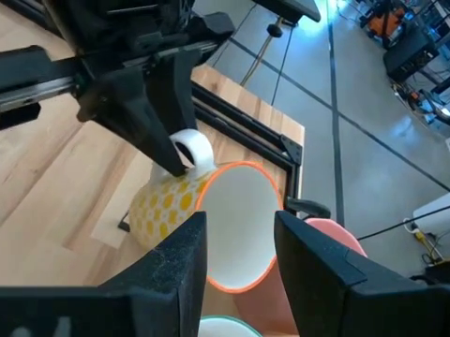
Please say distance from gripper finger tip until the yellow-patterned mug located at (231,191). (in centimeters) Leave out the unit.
10.5

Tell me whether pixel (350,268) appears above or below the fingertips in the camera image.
below

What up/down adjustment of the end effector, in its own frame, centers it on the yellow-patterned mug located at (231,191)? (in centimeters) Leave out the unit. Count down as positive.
3.3

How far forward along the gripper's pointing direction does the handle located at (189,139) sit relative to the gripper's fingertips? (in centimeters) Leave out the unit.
10.0

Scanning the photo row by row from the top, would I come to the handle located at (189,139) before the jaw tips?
yes

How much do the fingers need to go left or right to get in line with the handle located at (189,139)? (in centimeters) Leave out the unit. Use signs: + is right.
-2.7

